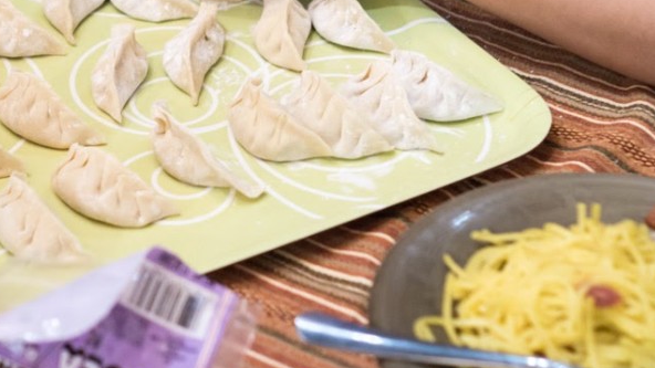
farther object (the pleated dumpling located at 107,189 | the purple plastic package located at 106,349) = pleated dumpling
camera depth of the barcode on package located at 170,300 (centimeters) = 71.8
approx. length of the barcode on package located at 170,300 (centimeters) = 3.6
